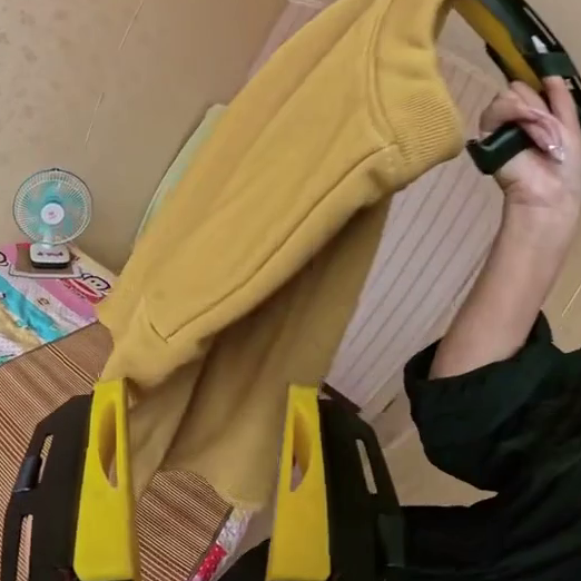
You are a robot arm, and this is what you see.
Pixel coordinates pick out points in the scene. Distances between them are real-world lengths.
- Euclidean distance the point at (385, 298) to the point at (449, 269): 0.63 meters.
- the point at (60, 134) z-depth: 1.35 meters.
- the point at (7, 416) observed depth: 0.58 meters.
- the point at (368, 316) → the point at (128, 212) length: 2.18 meters.
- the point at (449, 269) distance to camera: 2.67 meters.
